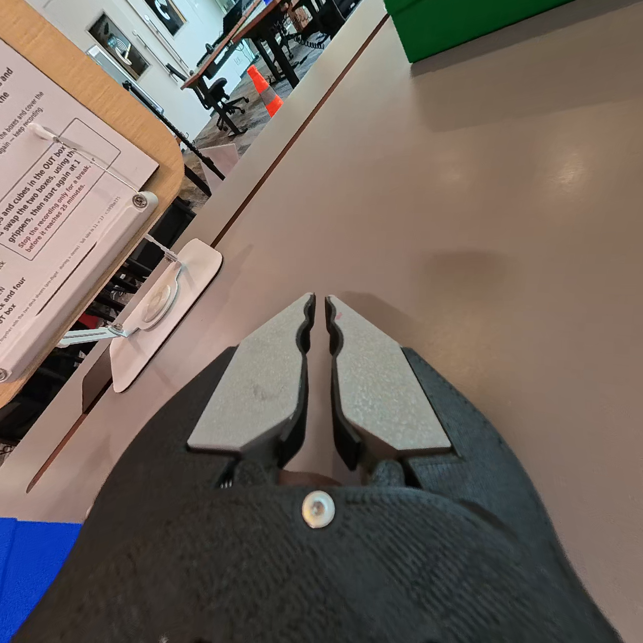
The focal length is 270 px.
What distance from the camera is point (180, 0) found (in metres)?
4.929

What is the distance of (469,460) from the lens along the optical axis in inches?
2.43

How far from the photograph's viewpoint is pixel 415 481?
0.059 metres

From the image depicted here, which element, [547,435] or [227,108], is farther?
[227,108]

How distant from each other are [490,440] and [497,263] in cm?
12.4

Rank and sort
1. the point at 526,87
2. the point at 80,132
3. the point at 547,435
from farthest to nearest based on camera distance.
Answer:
the point at 80,132 → the point at 526,87 → the point at 547,435

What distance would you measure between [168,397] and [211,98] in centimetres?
467.1

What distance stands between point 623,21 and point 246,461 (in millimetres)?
344

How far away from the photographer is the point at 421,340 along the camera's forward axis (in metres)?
0.159

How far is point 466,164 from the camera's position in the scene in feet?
0.663

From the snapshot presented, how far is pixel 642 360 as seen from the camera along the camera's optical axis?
105 mm

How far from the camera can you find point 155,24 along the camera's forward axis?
4835 mm

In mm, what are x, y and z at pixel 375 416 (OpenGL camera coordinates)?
(14, -25, -72)

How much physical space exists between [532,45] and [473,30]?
0.076 metres

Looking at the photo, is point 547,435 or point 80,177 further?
point 80,177

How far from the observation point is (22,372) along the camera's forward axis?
0.798 feet

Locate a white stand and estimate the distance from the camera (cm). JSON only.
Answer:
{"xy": [163, 313], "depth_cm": 37.0}

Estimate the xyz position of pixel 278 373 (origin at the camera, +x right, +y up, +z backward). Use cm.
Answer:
(-1.4, -1.6, -8.4)
